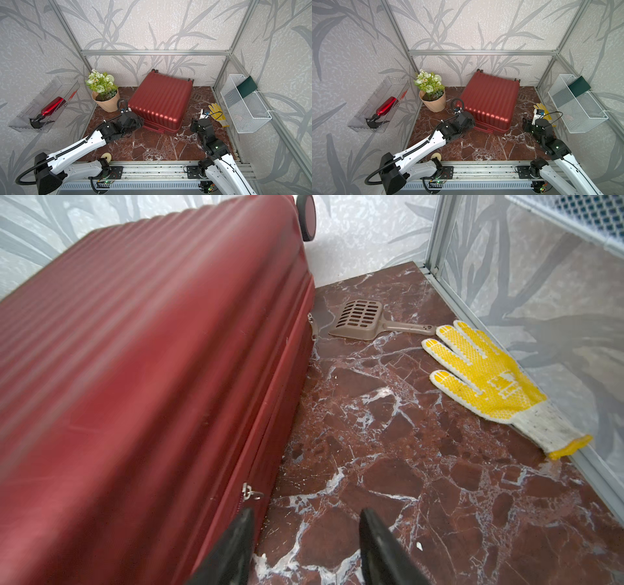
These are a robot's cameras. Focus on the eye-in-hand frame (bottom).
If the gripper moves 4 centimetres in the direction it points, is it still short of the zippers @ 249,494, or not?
yes
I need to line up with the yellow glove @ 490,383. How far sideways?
27.3 centimetres to the right
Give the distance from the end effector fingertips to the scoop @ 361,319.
about 39.8 centimetres
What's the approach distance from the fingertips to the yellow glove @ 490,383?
about 23.6 centimetres
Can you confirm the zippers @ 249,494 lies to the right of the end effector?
no
